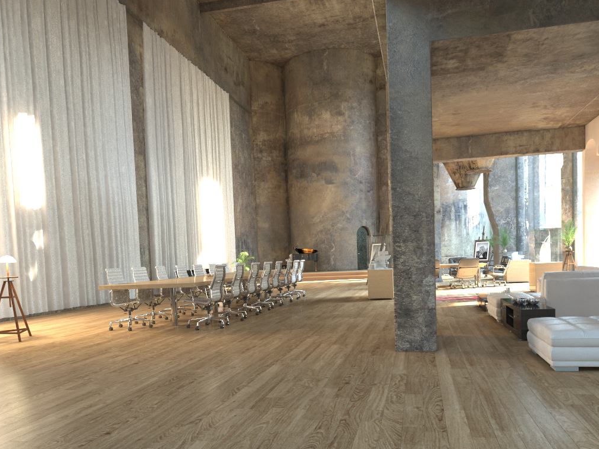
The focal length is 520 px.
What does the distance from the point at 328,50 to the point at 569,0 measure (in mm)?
23303

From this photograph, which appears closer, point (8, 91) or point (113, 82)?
point (8, 91)

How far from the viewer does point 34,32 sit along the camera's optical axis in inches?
487

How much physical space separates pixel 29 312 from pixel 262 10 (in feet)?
55.5

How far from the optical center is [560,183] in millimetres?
39167

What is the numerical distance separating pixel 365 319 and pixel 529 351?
3.54 meters

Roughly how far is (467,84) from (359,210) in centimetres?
1843

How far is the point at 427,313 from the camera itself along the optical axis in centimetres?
558

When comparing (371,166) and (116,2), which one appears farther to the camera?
(371,166)

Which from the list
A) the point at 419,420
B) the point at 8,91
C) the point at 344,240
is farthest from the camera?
the point at 344,240

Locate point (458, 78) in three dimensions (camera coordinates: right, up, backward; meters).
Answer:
(2.56, 2.32, -8.82)

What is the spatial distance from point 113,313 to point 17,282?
6.67ft

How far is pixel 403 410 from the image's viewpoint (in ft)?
11.3

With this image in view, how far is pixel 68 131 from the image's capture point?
1324cm

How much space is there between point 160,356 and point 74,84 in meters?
10.0

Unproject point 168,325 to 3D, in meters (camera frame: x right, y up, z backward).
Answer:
(-2.27, -1.74, -8.86)

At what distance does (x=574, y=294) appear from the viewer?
7397 millimetres

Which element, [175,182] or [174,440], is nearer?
[174,440]

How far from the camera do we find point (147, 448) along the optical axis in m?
2.88

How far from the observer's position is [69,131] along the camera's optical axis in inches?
522

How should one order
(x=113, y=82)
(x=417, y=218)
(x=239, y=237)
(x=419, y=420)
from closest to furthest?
1. (x=419, y=420)
2. (x=417, y=218)
3. (x=113, y=82)
4. (x=239, y=237)

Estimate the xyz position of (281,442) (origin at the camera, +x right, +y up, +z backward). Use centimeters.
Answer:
(-11, -126, -291)

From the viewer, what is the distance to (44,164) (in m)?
12.1
